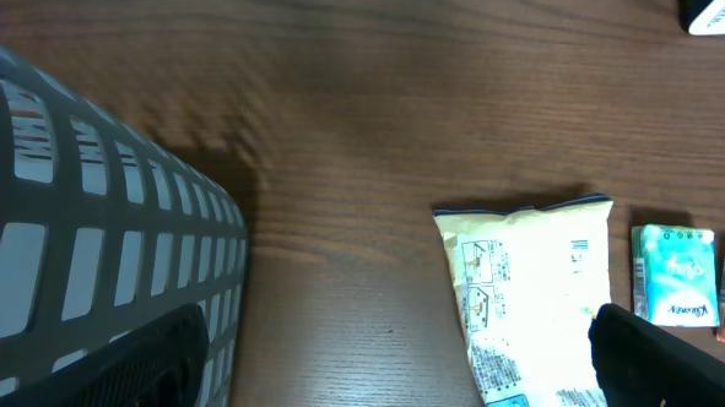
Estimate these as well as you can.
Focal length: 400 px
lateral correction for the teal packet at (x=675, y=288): right
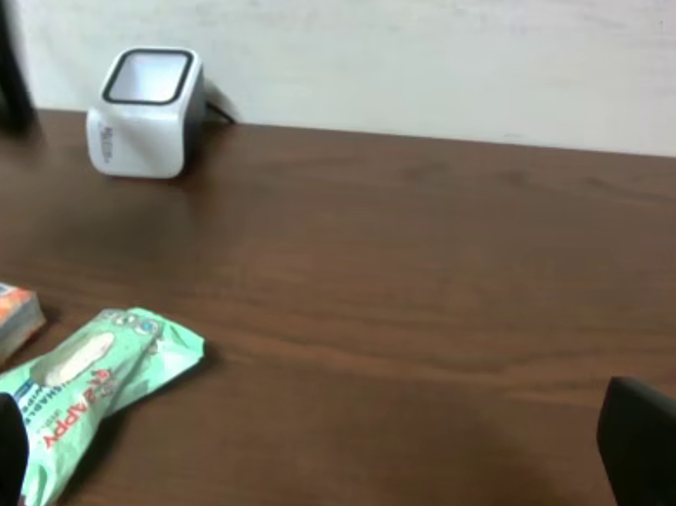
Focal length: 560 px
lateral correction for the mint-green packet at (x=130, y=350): left
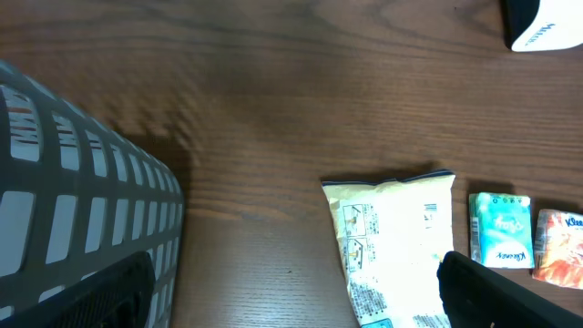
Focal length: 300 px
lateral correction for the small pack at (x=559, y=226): right
